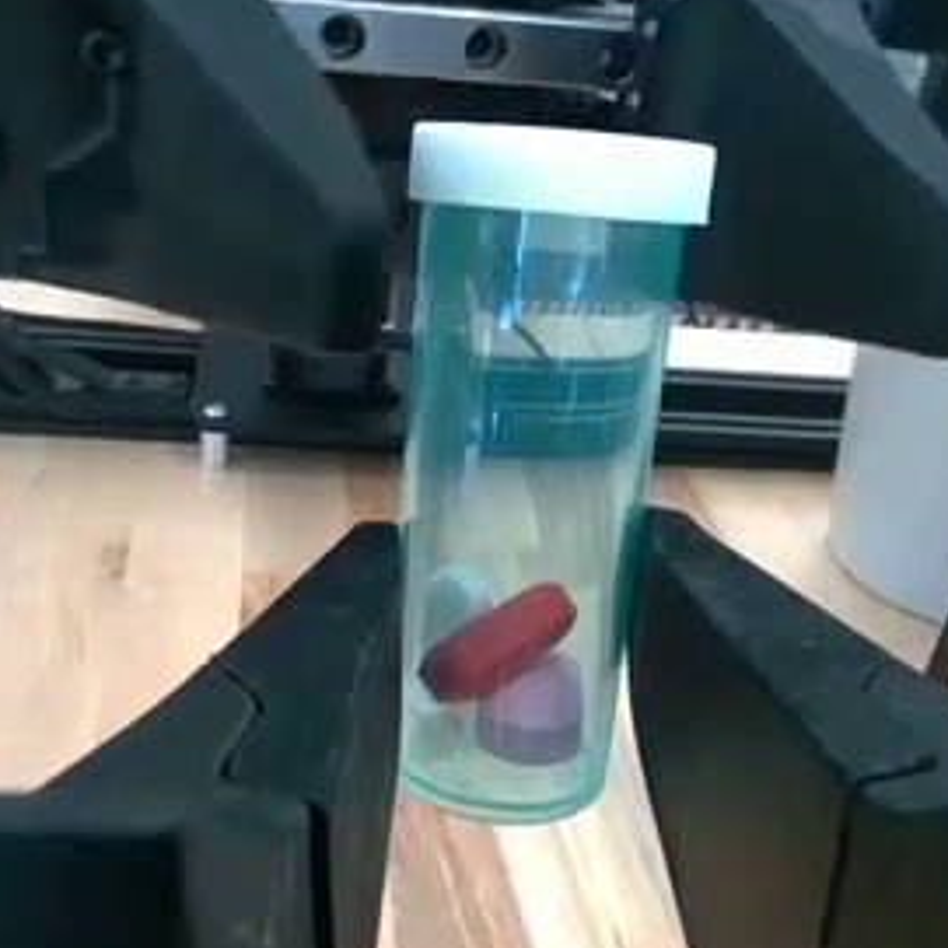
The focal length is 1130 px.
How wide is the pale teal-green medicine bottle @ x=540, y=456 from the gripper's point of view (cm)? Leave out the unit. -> 2.3
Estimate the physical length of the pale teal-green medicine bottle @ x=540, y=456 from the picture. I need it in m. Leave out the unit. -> 0.067
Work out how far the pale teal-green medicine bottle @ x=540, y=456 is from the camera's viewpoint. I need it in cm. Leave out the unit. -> 10.2
